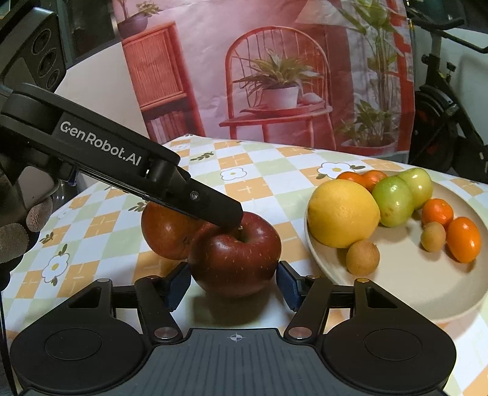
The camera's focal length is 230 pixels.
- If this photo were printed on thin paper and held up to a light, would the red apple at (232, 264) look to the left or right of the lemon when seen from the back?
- Right.
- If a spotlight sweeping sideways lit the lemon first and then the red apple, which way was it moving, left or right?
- Left.
